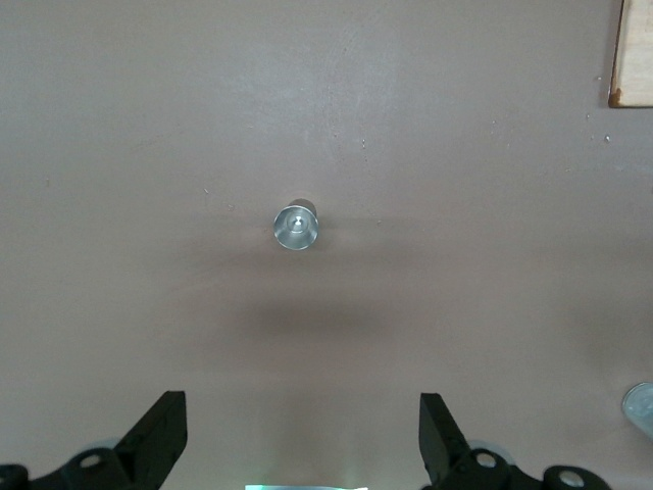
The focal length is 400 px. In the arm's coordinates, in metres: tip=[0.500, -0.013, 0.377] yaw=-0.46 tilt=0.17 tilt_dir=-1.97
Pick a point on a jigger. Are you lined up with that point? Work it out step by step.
Jigger: pixel (295, 228)
Spot straight below the gripper: (318, 223)
Offset right in the image ≈ -0.023 m
Offset up in the image ≈ 0.018 m
Image right, in the arm's axes = (cos(yaw), sin(yaw)) = (cos(-0.46), sin(-0.46)) = (0.896, -0.444)
Image up, in the arm's axes = (-sin(yaw), cos(yaw)) = (0.444, 0.896)
Move = offset right * image right + offset up * image up = -0.023 * (0.896, -0.444) + 0.018 * (0.444, 0.896) = (-0.013, 0.026) m
Target = tip + move = (0.500, -0.013) + (-0.013, 0.026) = (0.487, 0.013) m
Distance to move = sqrt((-0.013)^2 + 0.026^2) = 0.029 m
Lined up (within 0.02 m)? 0.029 >= 0.02, so no
